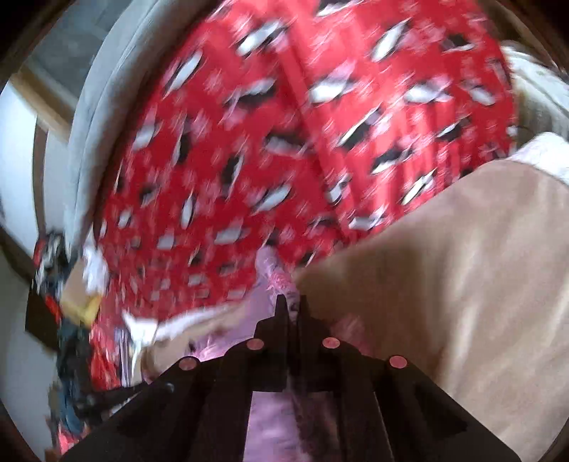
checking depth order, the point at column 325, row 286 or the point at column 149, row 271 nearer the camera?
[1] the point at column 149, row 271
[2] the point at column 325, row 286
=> 2
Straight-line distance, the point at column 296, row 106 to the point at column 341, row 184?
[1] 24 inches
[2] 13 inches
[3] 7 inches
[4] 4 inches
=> 4
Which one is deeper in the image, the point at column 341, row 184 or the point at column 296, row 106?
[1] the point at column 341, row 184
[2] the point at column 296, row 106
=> 1
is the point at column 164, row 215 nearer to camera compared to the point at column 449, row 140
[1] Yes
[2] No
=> 2
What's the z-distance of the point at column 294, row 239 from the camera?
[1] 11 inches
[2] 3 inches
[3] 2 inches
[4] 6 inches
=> 1
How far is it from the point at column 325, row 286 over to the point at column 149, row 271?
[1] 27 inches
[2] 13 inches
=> 2
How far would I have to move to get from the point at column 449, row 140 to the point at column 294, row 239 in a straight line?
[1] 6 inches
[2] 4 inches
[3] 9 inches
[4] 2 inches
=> 3
